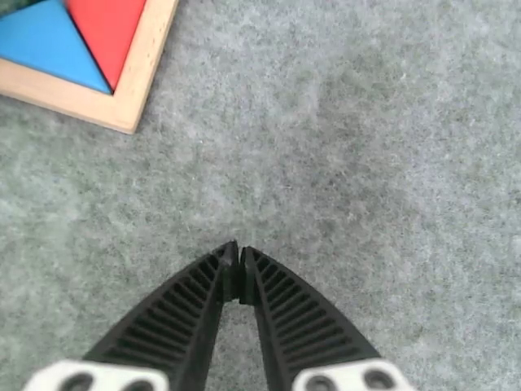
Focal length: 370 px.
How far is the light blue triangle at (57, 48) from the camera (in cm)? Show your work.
True span ≈ 2.0 cm
Opposite edges: (49, 73), (69, 15)
Span in the image = √((69 − 49)² + (73 − 15)²) = 61 px
Depth = focal length × true span / span in the image = 370 × 2.0 / 61 = 12.1 cm
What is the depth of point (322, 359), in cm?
8.0
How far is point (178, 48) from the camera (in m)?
0.141
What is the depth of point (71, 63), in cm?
12.0
